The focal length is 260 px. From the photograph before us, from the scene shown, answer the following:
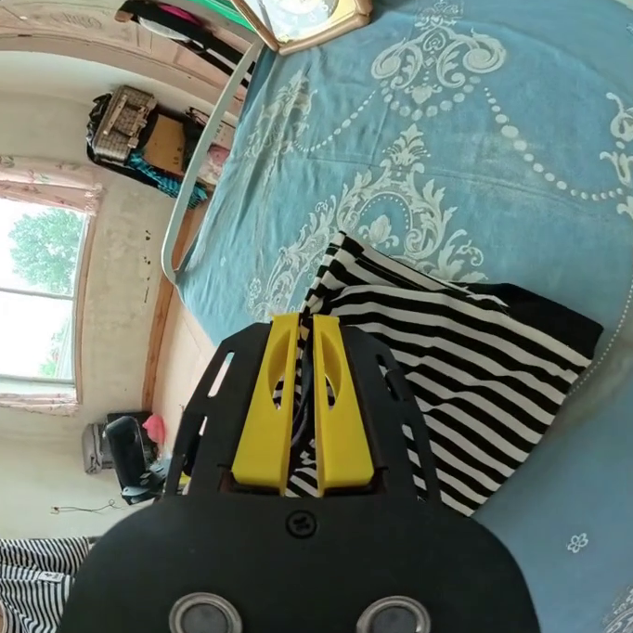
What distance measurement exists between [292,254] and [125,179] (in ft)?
10.829

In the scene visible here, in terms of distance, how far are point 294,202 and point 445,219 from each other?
1.099ft

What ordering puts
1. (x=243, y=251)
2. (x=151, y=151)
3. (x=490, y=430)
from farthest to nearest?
(x=151, y=151) → (x=243, y=251) → (x=490, y=430)

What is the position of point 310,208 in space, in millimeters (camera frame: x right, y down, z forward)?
(-11, -219, 503)

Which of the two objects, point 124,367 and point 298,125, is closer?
point 298,125

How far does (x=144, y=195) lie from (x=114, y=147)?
1.219m

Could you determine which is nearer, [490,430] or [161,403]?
[490,430]

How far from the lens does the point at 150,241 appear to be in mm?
2992

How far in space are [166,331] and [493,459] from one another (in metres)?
4.047

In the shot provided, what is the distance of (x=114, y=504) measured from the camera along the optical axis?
2408 millimetres

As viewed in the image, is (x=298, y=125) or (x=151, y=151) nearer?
(x=298, y=125)

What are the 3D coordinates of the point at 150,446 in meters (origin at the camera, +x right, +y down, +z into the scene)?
(-2.660, 2.096, 3.359)

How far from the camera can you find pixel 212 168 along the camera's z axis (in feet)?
7.061

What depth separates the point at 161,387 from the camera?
138.35 inches

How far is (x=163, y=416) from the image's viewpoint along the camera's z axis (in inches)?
132.54

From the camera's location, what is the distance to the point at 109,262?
2705 millimetres

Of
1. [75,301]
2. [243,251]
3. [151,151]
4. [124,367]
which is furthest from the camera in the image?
[124,367]

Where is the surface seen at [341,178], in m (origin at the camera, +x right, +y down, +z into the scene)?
(0.048, -0.260, 0.454)

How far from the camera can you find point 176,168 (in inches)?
83.41

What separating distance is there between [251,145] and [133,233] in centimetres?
303.4

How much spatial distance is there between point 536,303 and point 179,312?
355.8 cm

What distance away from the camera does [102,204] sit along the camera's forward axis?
2339 mm

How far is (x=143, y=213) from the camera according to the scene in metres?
2.750
